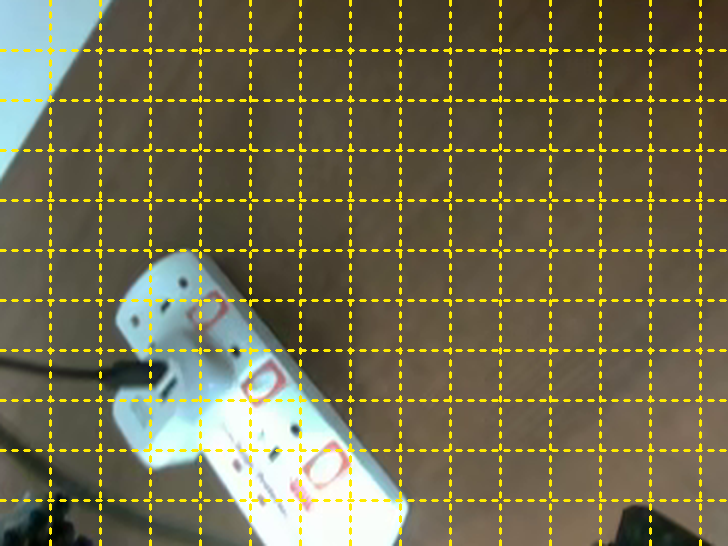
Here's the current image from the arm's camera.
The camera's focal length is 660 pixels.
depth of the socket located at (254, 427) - 13.4 inches
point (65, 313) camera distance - 18.3 inches
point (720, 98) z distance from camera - 11.4 inches
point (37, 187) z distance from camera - 19.7 inches
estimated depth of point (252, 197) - 15.8 inches
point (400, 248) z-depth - 13.8 inches
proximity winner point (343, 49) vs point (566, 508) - point (566, 508)
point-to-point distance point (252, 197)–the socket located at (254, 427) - 5.5 inches
